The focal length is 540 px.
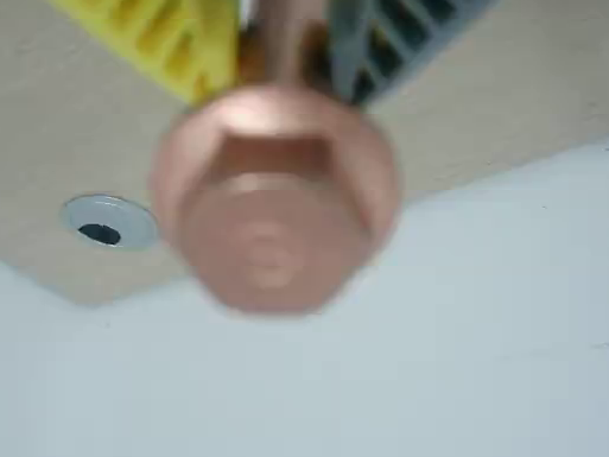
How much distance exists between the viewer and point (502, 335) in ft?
1.047

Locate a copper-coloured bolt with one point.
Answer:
[273,209]

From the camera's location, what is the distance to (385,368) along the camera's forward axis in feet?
1.126

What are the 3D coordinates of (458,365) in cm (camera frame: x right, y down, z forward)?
(9.2, 8.1, 32.6)

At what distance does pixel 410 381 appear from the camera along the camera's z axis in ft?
1.102

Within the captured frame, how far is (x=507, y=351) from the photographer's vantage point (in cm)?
31.7

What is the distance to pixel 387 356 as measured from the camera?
0.343 metres

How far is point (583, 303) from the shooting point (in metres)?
0.305

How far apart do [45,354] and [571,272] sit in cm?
36.3

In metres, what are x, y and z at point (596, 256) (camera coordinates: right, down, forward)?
(0.161, 0.016, 0.304)

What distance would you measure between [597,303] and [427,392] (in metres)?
0.108

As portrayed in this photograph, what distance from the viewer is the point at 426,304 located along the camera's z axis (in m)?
0.338

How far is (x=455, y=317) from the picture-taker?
0.330 m

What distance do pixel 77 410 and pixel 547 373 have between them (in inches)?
13.09
